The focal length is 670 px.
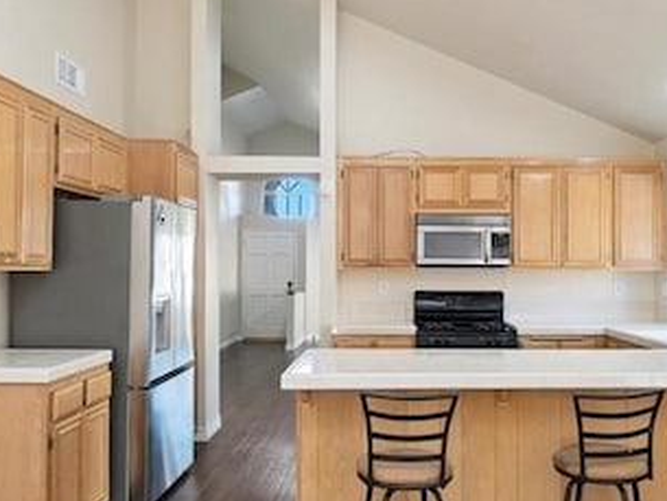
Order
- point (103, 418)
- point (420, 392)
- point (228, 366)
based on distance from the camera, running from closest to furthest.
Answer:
point (420, 392) → point (103, 418) → point (228, 366)

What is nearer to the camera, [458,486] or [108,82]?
[458,486]

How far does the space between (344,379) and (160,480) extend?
6.12 feet

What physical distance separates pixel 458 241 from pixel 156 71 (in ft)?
9.39

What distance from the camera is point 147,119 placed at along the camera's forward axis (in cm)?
574

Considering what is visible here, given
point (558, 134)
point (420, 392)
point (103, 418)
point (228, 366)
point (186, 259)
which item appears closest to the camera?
point (420, 392)

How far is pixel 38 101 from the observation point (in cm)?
362

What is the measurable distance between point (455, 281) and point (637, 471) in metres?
3.09

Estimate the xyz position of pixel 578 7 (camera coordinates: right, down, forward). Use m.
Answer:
(1.41, -1.39, 3.71)

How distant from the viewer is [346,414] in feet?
10.1

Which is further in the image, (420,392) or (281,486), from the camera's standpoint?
(281,486)

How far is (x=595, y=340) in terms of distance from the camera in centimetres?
495

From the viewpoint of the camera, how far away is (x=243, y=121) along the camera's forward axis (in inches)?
418

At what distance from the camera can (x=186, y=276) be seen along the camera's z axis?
456 cm

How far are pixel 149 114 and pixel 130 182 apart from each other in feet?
3.44

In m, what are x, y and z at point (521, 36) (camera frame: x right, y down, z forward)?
(1.30, -1.46, 4.47)

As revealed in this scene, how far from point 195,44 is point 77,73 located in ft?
3.31

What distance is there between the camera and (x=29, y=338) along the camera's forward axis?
3.97 meters

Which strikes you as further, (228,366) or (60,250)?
(228,366)

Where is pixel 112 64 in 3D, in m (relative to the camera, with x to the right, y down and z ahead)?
(-1.66, -1.42, 5.36)

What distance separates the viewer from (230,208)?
451 inches

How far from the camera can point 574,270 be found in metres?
5.39

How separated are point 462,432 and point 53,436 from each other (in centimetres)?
189
